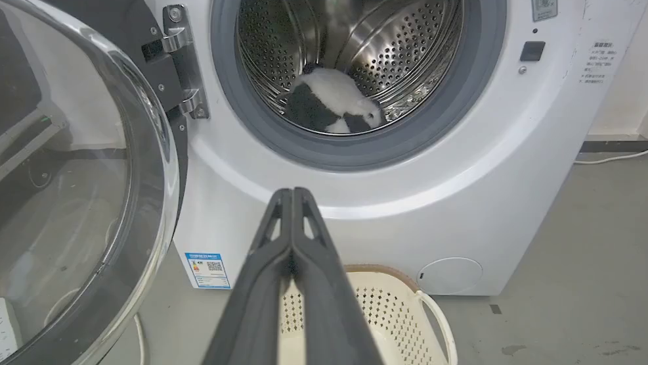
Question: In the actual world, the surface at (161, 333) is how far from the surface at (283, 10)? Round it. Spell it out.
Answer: Seventy-one centimetres.

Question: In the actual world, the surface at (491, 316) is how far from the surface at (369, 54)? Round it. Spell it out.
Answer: Sixty centimetres.

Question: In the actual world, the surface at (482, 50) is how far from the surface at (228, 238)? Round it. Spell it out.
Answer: Forty-six centimetres.

